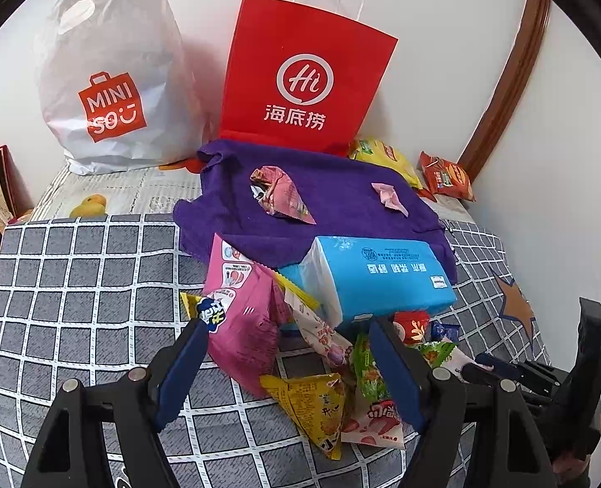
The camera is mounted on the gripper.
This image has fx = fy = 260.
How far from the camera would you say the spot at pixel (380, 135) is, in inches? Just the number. 21.6
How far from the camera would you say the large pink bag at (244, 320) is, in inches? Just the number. 6.5
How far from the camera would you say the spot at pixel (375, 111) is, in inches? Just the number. 19.8
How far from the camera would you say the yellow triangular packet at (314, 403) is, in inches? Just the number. 5.8
